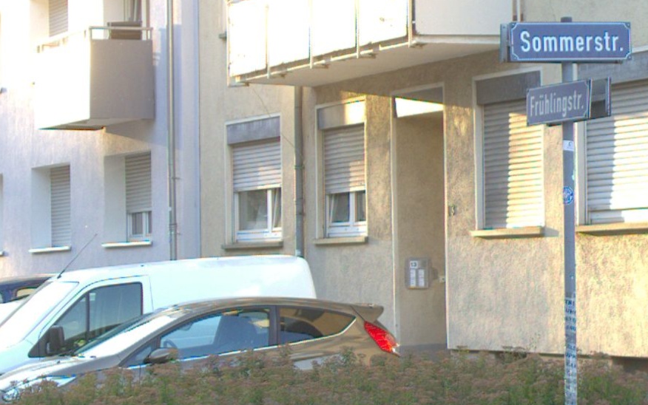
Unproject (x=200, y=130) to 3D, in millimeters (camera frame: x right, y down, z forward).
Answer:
(-1705, -991, 34961)

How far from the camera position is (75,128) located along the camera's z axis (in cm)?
4064

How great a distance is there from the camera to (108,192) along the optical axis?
39.0m

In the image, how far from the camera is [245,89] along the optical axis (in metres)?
33.8

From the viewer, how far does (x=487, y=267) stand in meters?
27.0

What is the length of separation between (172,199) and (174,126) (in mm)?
1453

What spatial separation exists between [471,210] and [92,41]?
12.3m

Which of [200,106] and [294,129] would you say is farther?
[200,106]

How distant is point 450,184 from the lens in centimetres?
2879

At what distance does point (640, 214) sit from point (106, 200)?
16311 millimetres

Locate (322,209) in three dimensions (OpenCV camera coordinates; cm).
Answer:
(-2, 9, 3110)

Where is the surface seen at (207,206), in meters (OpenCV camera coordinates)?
(-1.60, 0.06, 34.82)

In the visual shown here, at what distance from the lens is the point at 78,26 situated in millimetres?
41667

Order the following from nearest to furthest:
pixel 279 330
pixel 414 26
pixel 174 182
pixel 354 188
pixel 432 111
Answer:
pixel 279 330
pixel 414 26
pixel 432 111
pixel 354 188
pixel 174 182

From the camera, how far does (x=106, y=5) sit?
39111 millimetres

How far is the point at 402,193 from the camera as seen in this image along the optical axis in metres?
29.0

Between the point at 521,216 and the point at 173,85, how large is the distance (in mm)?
10481

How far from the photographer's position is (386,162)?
29.6m

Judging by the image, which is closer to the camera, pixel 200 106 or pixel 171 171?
pixel 200 106

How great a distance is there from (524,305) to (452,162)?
3199 millimetres

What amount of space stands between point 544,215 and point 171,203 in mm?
12255

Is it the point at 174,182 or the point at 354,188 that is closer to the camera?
the point at 354,188

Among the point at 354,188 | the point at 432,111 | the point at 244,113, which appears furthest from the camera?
the point at 244,113
